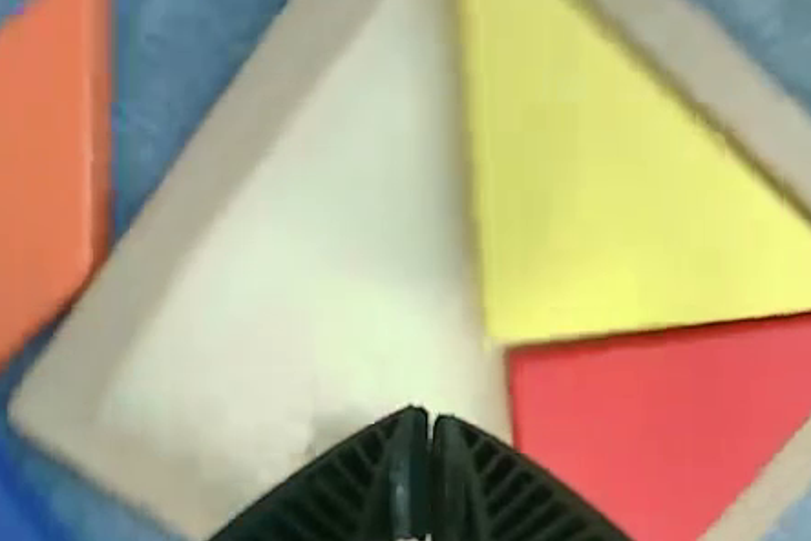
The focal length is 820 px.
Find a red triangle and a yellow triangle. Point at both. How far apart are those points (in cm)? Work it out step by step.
Red triangle: pixel (663, 423), depth ≈ 14.5 cm
Yellow triangle: pixel (621, 214), depth ≈ 13.6 cm
Difference in the image plane ≈ 3.7 cm
Depth difference = 14.5 - 13.6 = 0.9 cm
Total distance = √(difference in the image plane² + depth difference²) = √(3.7² + 0.9²) = 3.8 cm
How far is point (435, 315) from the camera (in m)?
0.15
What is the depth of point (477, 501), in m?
0.10
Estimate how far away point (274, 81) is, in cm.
13.1
